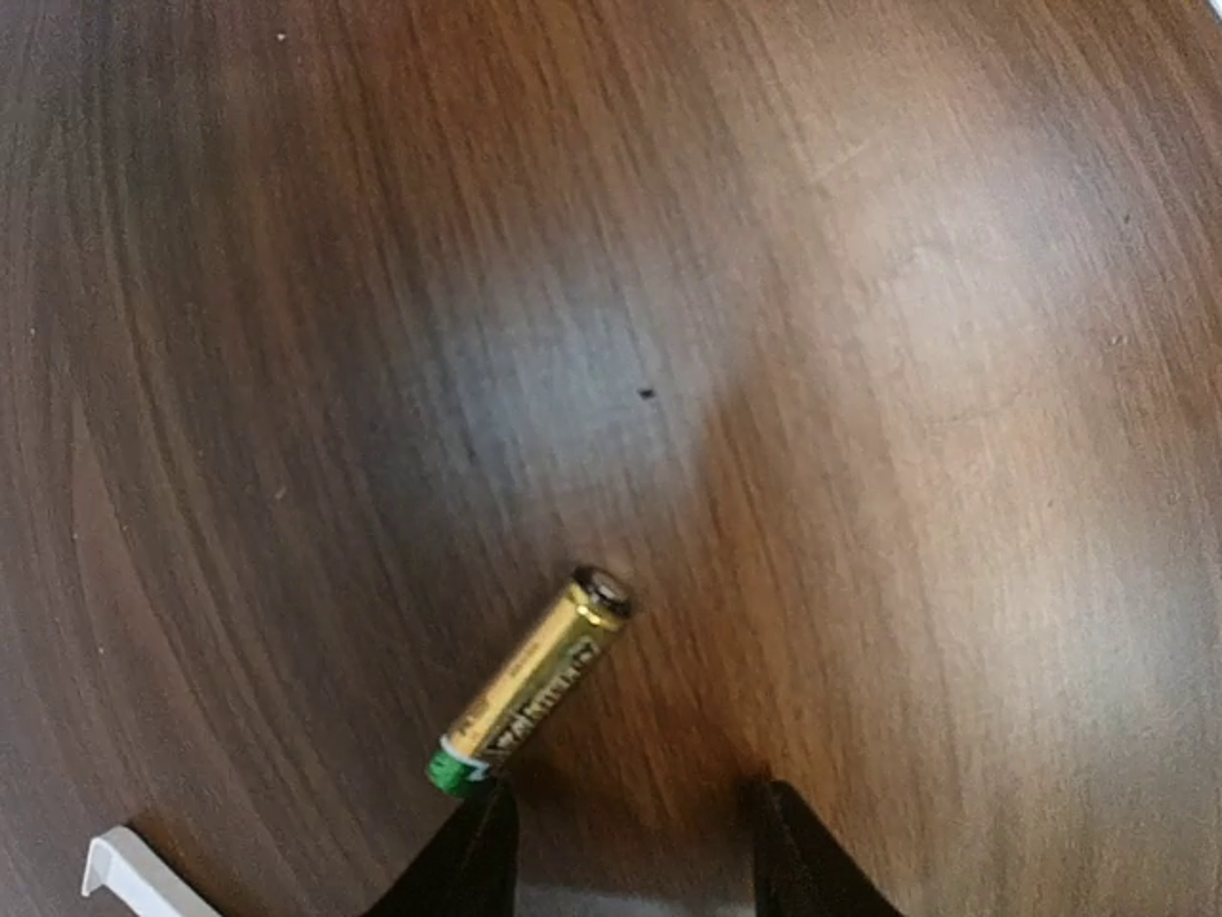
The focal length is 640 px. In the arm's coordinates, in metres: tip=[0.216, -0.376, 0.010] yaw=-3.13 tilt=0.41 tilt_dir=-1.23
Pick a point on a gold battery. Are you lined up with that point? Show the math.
Gold battery: pixel (531, 681)
Spot straight below the gripper: (637, 800)
Gap right in the picture ≈ -0.016 m
Gap up in the picture ≈ 0.022 m
Picture right, in the arm's axes = (cos(yaw), sin(yaw)) = (cos(-3.13), sin(-3.13)) = (-1.000, -0.012)
Picture up, in the arm's axes = (-sin(yaw), cos(yaw)) = (0.012, -1.000)
Move = gap right · picture right + gap up · picture up = -0.016 · (-1.000, -0.012) + 0.022 · (0.012, -1.000) = (0.016, -0.022) m
Target = tip + move = (0.216, -0.376) + (0.016, -0.022) = (0.232, -0.398) m
Distance to move = √(0.016² + (-0.022)²) = 0.027 m
Lined up (within 0.02 m)? 0.027 ≥ 0.02, so no
